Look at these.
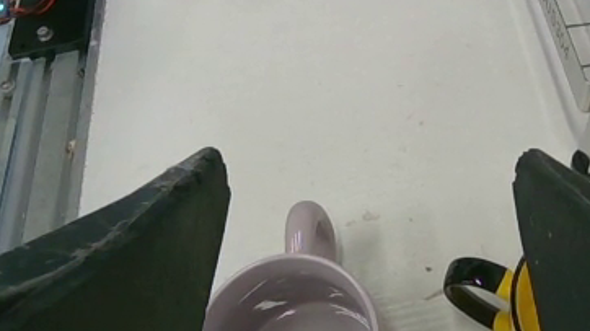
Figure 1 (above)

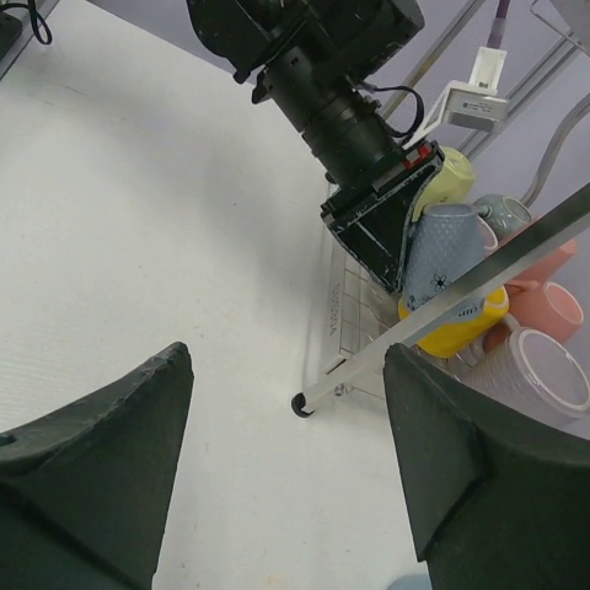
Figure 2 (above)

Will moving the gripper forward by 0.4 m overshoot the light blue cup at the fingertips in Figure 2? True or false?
True.
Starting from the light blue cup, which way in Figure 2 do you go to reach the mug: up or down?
down
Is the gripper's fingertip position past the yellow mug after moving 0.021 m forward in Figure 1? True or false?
False.
